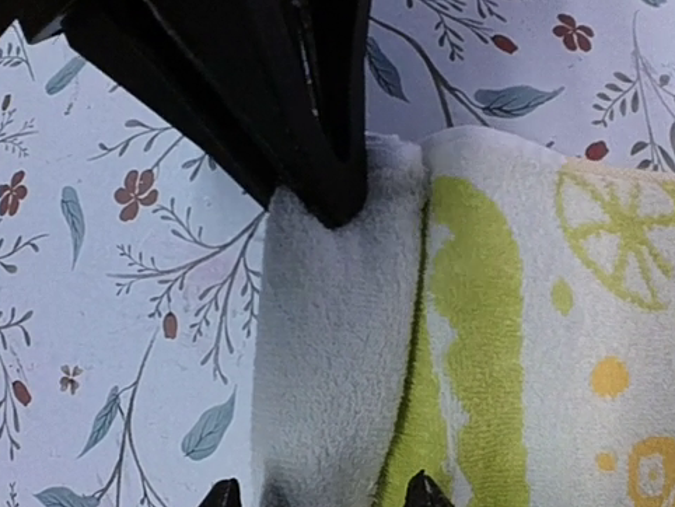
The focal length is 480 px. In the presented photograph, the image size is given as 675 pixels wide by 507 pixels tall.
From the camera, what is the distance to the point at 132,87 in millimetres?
95

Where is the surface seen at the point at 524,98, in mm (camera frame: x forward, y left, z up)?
(146, -63, 52)

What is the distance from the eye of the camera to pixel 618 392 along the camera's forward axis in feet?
0.355

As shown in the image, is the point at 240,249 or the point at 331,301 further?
the point at 240,249

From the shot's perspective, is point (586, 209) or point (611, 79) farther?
point (611, 79)

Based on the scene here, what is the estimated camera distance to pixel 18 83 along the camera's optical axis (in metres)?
0.175

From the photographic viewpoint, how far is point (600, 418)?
10.8 cm

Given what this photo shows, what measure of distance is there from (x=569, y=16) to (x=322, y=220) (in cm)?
12.7

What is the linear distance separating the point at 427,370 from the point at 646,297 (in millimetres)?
65

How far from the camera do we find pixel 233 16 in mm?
73

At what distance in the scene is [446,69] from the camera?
151mm

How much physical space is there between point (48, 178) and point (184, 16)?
12.3 centimetres

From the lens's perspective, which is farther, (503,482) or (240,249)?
(240,249)

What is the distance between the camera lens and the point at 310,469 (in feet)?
0.347

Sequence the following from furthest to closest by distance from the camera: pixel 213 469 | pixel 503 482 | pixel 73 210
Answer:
1. pixel 73 210
2. pixel 213 469
3. pixel 503 482

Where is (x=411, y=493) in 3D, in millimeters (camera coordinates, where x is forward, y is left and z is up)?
(94, -16, -52)

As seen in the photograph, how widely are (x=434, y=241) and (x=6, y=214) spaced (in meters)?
0.164

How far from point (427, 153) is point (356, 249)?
3.7cm

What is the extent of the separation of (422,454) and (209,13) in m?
0.109

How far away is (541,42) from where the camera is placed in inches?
5.89

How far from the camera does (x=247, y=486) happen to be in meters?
0.132

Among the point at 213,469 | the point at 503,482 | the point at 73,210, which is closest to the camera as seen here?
the point at 503,482

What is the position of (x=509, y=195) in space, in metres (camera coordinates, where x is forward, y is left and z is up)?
(0.123, -0.046, 0.016)
